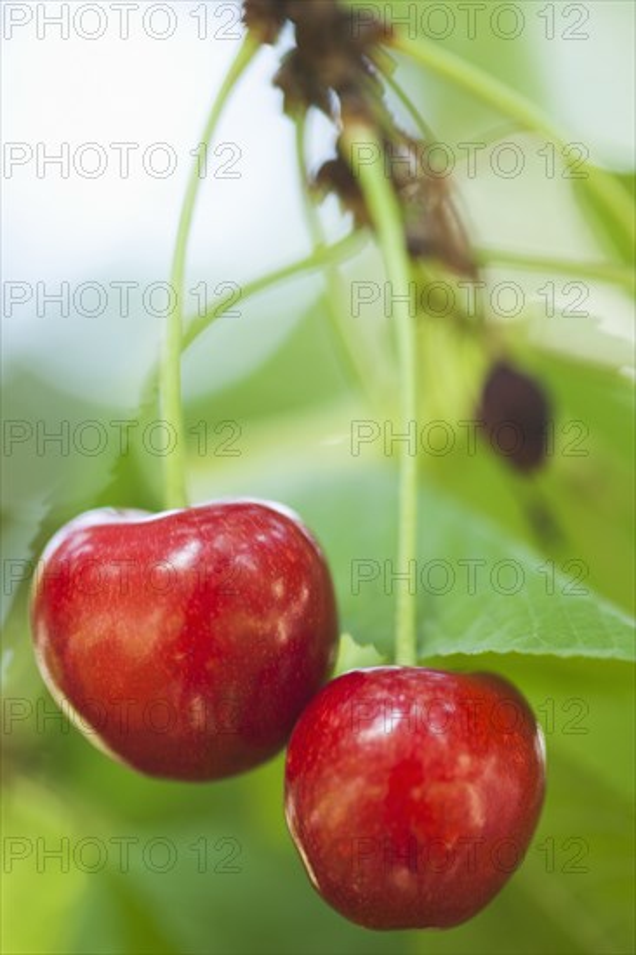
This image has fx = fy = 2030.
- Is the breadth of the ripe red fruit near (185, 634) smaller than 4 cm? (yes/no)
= yes
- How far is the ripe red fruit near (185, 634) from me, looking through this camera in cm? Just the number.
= 15.6
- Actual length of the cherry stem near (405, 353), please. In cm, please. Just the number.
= 4.4
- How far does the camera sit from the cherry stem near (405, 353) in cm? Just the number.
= 16.2
